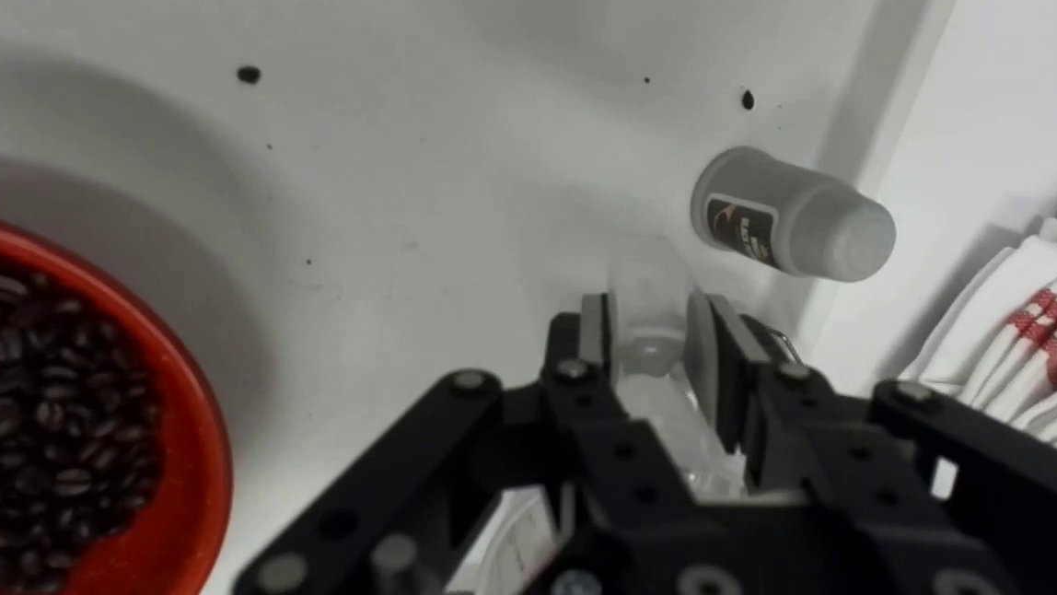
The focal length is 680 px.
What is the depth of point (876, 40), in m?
0.290
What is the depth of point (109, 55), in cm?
20.0
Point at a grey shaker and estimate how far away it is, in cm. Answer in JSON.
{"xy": [791, 214], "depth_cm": 22.9}
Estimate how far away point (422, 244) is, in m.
0.248
